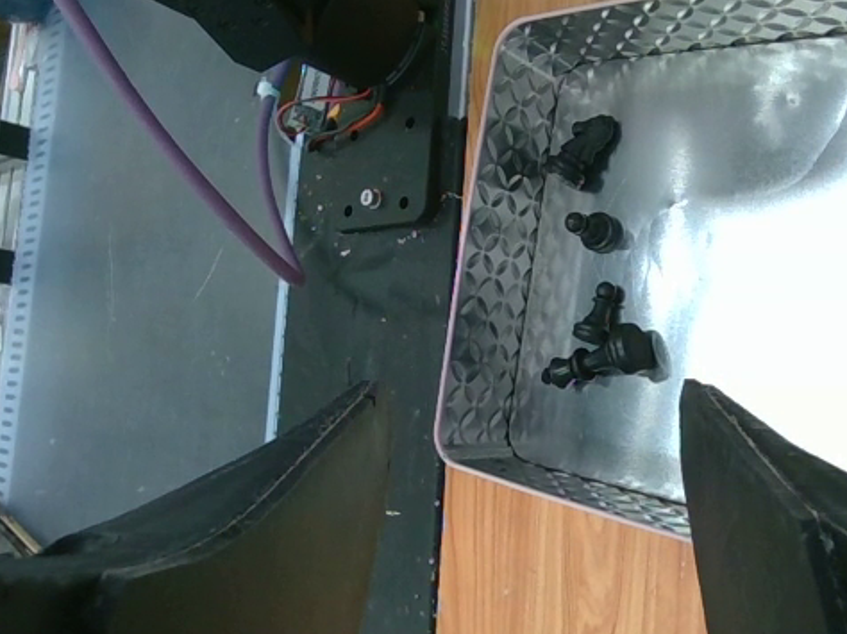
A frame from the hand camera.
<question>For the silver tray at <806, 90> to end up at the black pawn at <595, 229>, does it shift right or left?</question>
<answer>left</answer>
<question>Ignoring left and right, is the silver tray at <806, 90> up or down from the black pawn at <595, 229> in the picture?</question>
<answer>up</answer>
